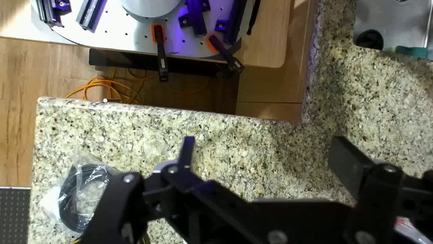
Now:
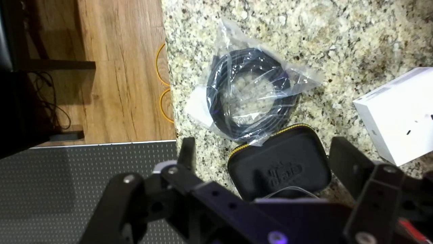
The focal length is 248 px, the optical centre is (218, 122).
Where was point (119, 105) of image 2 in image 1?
[5, 146]
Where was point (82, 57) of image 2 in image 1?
out of view
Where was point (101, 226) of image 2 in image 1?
on the gripper
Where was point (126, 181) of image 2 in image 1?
on the gripper
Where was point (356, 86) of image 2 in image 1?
hidden
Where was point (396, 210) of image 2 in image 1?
on the gripper
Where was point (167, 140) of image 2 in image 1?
hidden
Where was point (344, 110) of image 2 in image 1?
hidden
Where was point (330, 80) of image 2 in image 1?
hidden
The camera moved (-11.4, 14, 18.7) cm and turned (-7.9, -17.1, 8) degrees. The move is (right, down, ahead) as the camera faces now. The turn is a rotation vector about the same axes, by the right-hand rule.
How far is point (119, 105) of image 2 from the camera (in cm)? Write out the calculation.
In image 1: (5, 146)
Lens distortion: small
With the camera's turn undone = (5, 146) rotated by (7.9, 17.1, -8) degrees = (113, 130)
Disparity in y = 130 - 105 = 25 px
Pixels from centre = 130 - 122 = 8 px
Depth = (focal length * move down - pixels from centre * move ahead) / disparity = (248 * 14 - 8 * 18.7) / 25 = (3472 - 149.6) / 25 = 3322.4 / 25 = 132.9 cm
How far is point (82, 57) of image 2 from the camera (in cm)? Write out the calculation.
In image 1: out of view, so can't triangulate
Depth ≈ 131.8 cm
